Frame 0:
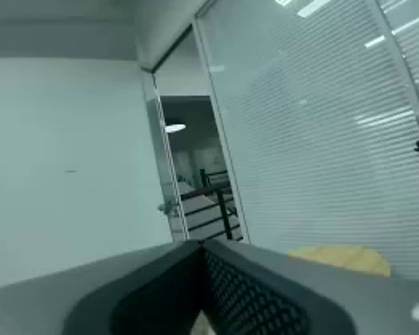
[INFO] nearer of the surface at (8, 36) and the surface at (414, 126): surface at (414, 126)
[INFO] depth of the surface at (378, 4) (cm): 72.8
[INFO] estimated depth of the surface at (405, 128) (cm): 80.8
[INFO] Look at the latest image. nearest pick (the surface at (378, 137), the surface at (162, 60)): surface at (378, 137)
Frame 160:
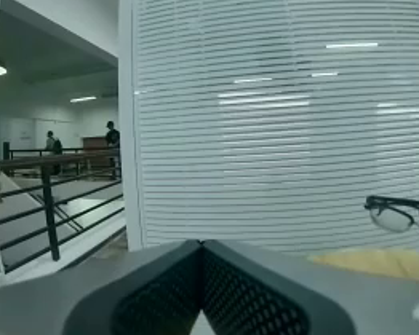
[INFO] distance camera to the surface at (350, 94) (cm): 68.3
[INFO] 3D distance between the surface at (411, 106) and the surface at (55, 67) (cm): 533.9
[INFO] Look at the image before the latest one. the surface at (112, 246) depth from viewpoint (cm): 203.4
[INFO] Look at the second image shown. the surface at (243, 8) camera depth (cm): 68.1
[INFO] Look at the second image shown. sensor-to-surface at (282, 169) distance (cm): 74.5
